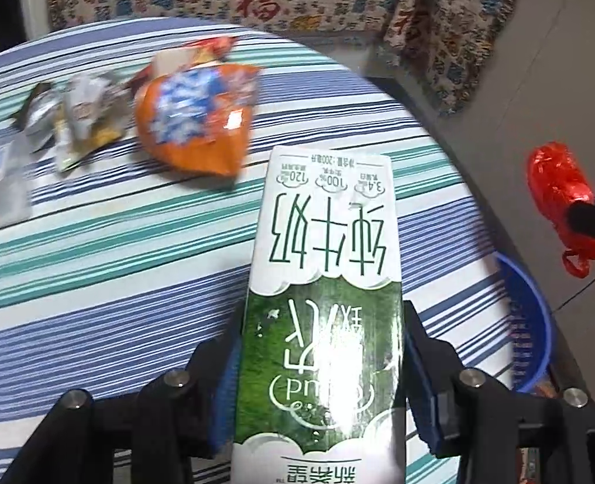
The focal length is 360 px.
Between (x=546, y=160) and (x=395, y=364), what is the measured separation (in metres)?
0.193

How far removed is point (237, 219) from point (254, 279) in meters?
0.123

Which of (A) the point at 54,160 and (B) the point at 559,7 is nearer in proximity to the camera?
(A) the point at 54,160

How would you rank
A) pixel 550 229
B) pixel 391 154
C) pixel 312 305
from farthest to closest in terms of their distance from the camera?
1. pixel 550 229
2. pixel 391 154
3. pixel 312 305

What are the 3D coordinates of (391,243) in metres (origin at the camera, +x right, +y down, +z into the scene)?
(0.030, 0.001, 0.111)

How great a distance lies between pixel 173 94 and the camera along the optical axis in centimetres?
21.4

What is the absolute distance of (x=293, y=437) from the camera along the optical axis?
8.4 centimetres

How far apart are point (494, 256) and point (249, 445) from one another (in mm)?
228

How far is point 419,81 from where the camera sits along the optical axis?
35.65 inches

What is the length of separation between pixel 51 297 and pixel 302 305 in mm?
159

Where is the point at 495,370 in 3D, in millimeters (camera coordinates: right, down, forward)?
(120, 82, 187)

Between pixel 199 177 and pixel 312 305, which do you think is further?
pixel 199 177

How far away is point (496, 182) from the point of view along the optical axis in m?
0.762

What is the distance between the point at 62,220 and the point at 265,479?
20.2 centimetres

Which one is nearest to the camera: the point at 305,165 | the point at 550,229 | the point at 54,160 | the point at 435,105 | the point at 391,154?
the point at 305,165

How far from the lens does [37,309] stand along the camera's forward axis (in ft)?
0.535

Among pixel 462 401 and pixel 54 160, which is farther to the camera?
pixel 54 160

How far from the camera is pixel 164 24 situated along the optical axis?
0.380 metres

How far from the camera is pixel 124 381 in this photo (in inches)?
6.09

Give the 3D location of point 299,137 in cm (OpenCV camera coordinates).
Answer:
(0.1, -8.3, 27.9)

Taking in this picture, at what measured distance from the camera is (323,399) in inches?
3.50

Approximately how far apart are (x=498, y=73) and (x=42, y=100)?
853mm

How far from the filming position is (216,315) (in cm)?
18.5
